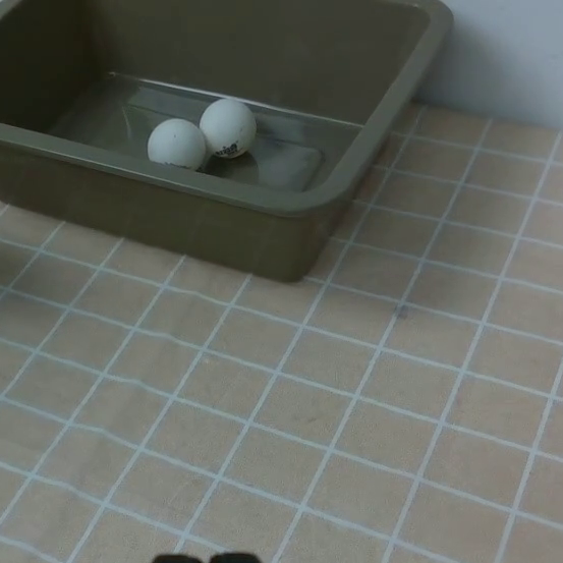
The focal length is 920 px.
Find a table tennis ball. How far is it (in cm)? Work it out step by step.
Position in the image: (229, 125)
Edge pixels: (218, 101), (239, 154)
Span in pixels = sqrt((239 - 218)**2 + (154 - 101)**2) = 57 px
Physical span ~ 3.9 cm
Distance = focal length * physical span / span in pixels = 920 * 3.9 / 57 = 62.9 cm
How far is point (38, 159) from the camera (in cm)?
57.9
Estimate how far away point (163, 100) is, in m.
0.72
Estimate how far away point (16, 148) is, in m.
0.56
